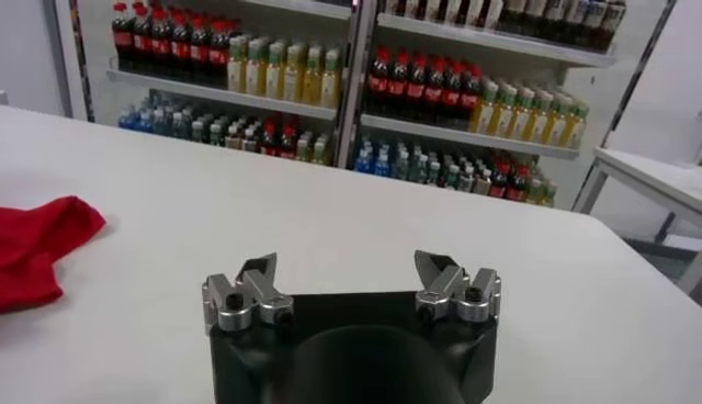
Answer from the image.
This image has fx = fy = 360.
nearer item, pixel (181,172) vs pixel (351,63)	pixel (181,172)
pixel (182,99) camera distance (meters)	1.7
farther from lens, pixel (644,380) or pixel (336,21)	pixel (336,21)
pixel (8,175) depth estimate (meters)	0.5
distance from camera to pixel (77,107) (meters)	2.1
